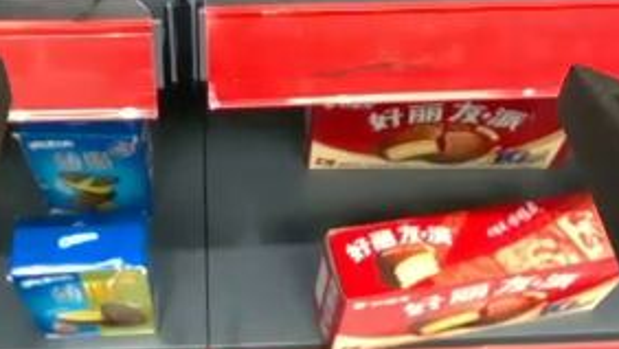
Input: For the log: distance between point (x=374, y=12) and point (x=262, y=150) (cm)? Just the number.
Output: 45.4
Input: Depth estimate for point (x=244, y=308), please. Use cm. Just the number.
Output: 63.9
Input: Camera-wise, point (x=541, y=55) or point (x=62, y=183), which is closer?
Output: point (x=541, y=55)
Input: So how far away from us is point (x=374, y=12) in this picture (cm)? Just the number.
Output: 27.8
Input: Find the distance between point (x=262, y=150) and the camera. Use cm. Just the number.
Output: 72.4
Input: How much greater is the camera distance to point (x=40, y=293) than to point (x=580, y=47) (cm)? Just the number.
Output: 23.5
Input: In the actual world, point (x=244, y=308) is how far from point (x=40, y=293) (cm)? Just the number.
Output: 18.2
